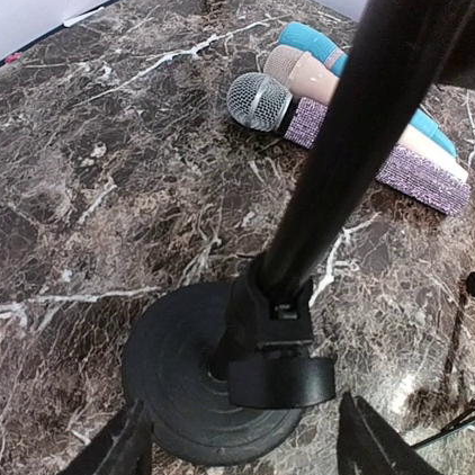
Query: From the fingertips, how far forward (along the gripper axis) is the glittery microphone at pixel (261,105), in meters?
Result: approximately 0.254 m
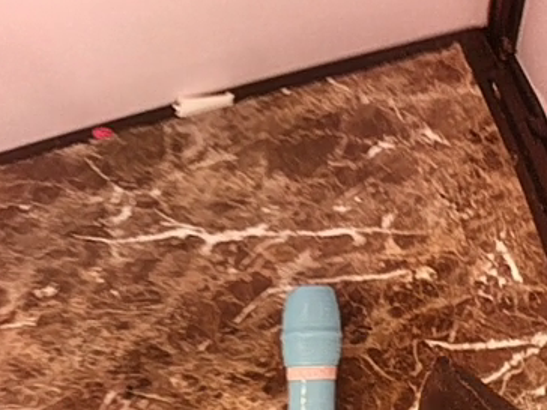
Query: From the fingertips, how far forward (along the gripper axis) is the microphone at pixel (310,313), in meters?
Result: approximately 0.204 m
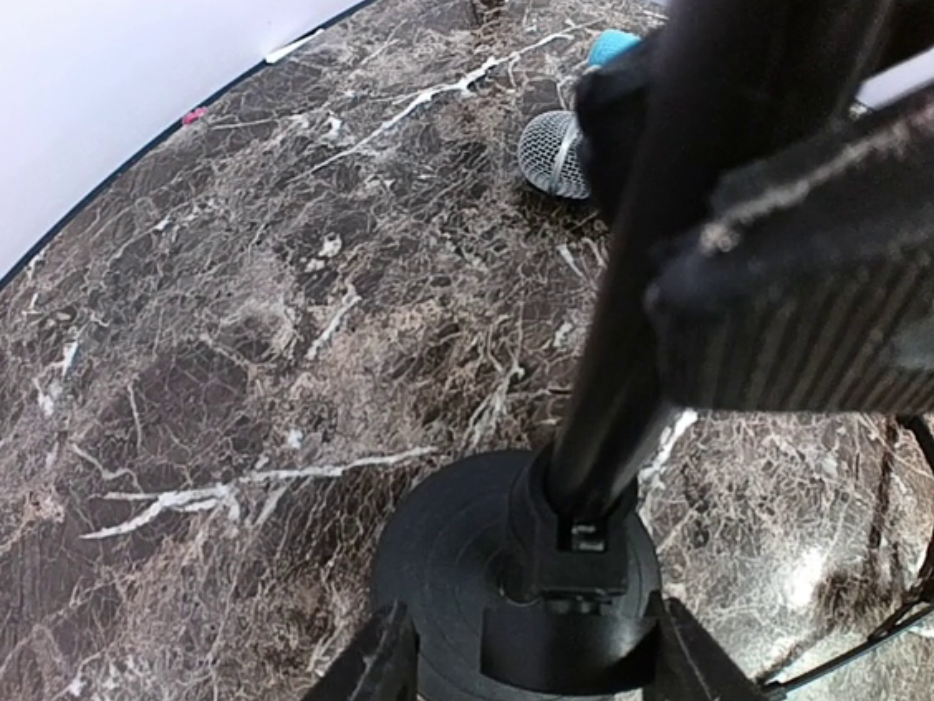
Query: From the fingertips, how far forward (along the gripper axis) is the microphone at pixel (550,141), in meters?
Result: approximately 0.249 m
